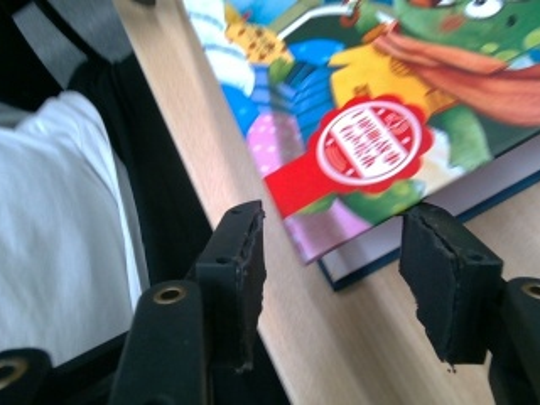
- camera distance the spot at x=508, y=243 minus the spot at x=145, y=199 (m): -0.117
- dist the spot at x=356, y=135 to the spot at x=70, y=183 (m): 0.194
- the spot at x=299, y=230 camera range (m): 0.098
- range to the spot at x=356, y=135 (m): 0.100
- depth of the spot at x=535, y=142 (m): 0.130
